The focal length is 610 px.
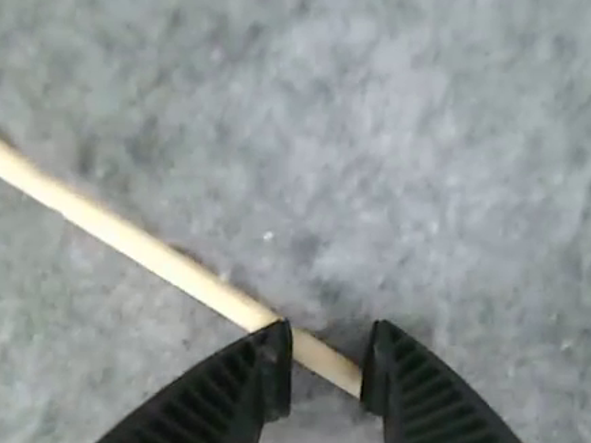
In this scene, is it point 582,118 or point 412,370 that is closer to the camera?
point 412,370

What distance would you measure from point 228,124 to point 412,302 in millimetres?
60

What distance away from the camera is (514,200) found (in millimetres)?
140

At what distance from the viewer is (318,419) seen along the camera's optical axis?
0.478 ft

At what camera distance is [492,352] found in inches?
5.80

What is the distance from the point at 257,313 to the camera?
0.142 meters

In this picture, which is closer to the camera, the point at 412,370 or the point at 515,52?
the point at 412,370

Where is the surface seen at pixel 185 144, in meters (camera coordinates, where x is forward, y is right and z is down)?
(0.138, -0.024, -0.017)

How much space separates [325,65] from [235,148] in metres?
0.027

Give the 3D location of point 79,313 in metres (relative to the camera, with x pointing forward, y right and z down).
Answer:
(0.141, -0.049, 0.021)

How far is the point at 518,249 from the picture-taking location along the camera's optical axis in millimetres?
143

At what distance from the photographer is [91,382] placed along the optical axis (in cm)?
14.4

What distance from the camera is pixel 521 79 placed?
135 mm

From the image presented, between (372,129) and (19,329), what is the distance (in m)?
0.091

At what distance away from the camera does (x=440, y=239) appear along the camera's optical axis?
142 mm

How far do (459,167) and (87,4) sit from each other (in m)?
0.087

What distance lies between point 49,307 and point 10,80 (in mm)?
50

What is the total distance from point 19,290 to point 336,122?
79 mm

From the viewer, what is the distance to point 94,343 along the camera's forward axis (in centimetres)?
14.2

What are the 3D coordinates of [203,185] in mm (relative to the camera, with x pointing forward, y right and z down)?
(140, -21, -8)

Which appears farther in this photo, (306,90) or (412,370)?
(306,90)
